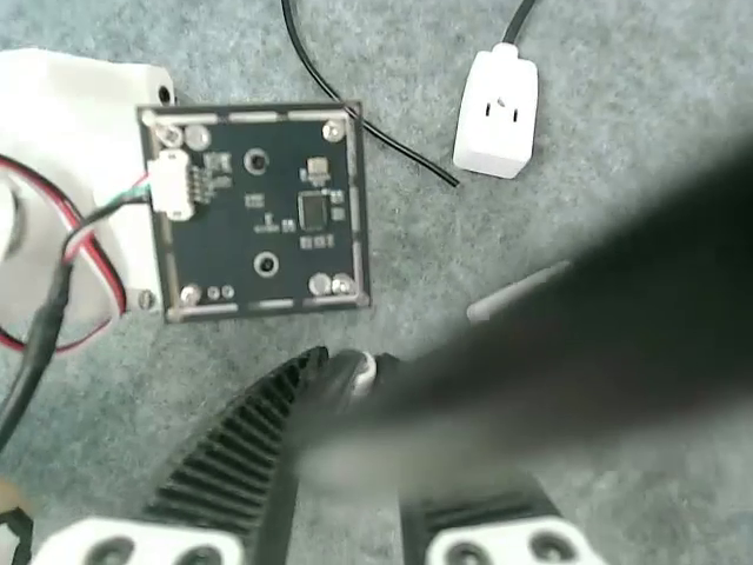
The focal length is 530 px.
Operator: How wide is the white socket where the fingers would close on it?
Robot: 3.2 cm
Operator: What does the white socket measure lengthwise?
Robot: 6.2 cm
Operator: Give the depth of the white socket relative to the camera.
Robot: 22.8 cm
